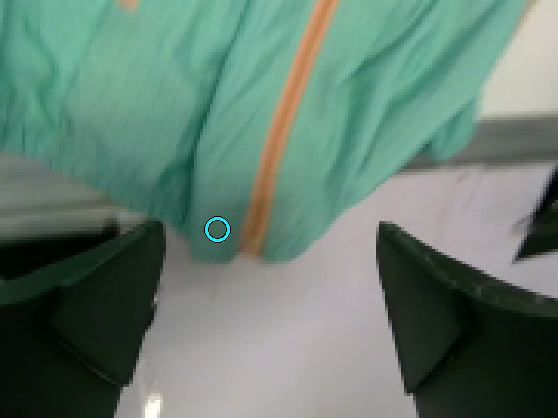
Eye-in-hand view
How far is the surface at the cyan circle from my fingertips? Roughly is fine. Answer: roughly 11 centimeters
